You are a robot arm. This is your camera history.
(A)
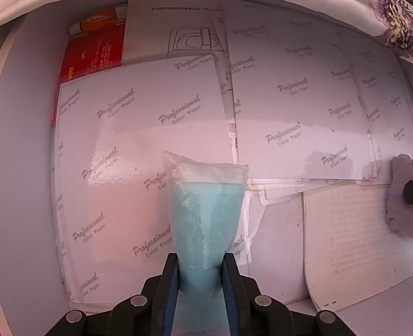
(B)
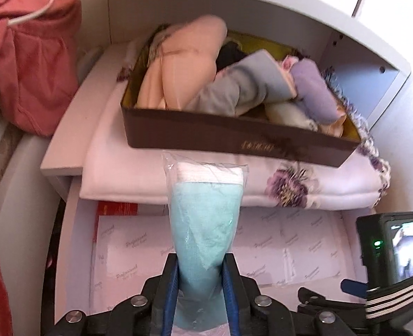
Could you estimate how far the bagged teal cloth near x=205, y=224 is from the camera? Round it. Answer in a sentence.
The camera is separated from the bagged teal cloth near x=205, y=224 by 10 centimetres.

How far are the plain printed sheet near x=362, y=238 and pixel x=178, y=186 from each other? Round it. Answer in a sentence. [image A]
From the plain printed sheet near x=362, y=238 to pixel x=178, y=186 it is 16 centimetres.

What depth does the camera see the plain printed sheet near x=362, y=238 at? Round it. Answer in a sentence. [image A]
Looking through the camera, the plain printed sheet near x=362, y=238 is about 14 centimetres away.

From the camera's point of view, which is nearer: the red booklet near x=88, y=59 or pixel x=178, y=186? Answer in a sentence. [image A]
Of pixel x=178, y=186 and the red booklet near x=88, y=59, the one nearer the lens is pixel x=178, y=186.

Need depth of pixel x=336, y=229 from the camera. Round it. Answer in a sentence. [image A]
The camera sees pixel x=336, y=229 at a depth of 14 centimetres.

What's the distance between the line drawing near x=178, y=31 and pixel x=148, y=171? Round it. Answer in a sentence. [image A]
Taking depth into account, the line drawing near x=178, y=31 and pixel x=148, y=171 are 12 centimetres apart.

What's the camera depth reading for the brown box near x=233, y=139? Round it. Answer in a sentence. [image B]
The brown box near x=233, y=139 is at a depth of 21 centimetres.

